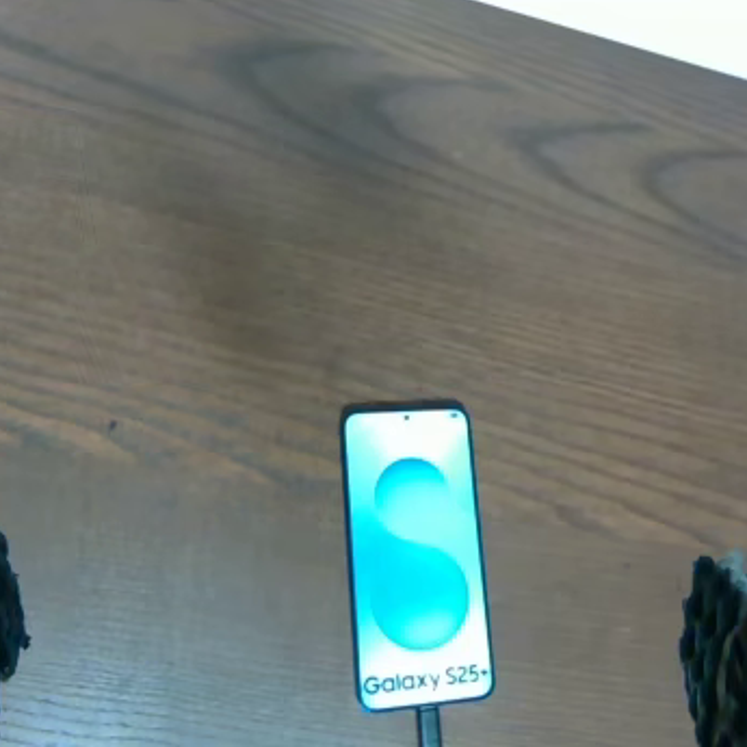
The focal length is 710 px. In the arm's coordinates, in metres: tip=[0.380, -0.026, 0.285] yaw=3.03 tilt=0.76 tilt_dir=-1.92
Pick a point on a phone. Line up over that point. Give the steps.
Phone: at (418, 581)
Where the gripper would land: (229, 571)
Gap right in the picture ≈ 0.101 m
Gap up in the picture ≈ -0.004 m
Picture right, in the arm's axes = (cos(yaw), sin(yaw)) = (cos(3.03), sin(3.03)) = (-0.994, 0.111)
Picture up, in the arm's axes = (-sin(yaw), cos(yaw)) = (-0.111, -0.994)
Move = gap right × picture right + gap up × picture up = 0.101 × (-0.994, 0.111) + (-0.004) × (-0.111, -0.994) = (-0.100, 0.015) m
Target = tip + move = (0.380, -0.026) + (-0.100, 0.015) = (0.280, -0.011) m
Distance to move = √((-0.100)² + 0.015²) = 0.101 m
Lined up before moving (within 0.02 m)? 0.101 ≥ 0.02, so no
